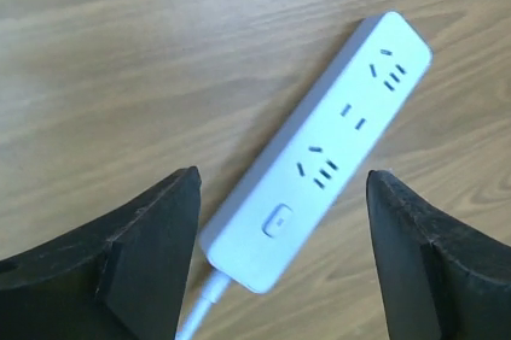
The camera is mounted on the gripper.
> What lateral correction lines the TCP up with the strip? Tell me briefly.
Roughly 0.7 in right.
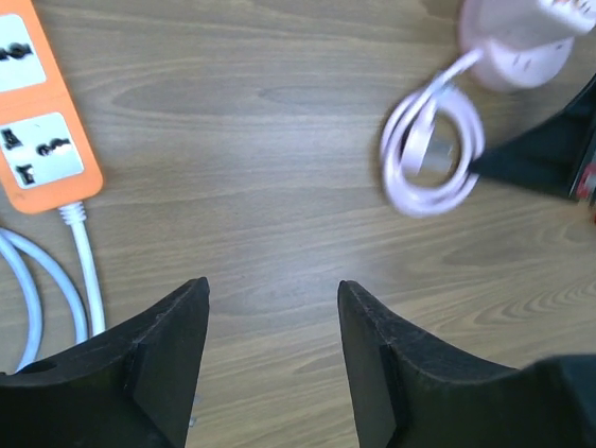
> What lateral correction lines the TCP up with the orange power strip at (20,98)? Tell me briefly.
Roughly 5.2 in left.
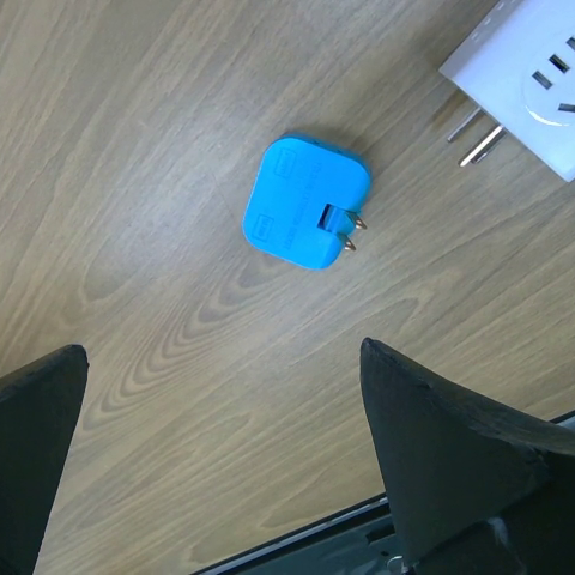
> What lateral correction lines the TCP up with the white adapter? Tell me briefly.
Roughly 4.3 in right.
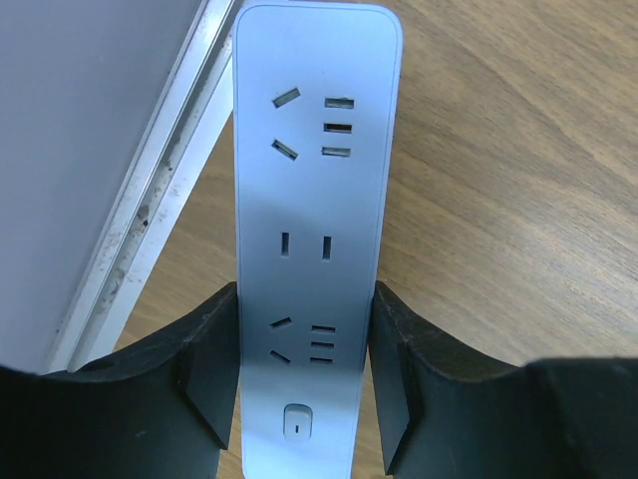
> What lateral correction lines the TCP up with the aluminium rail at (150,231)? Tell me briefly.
Roughly 2.9 in left.
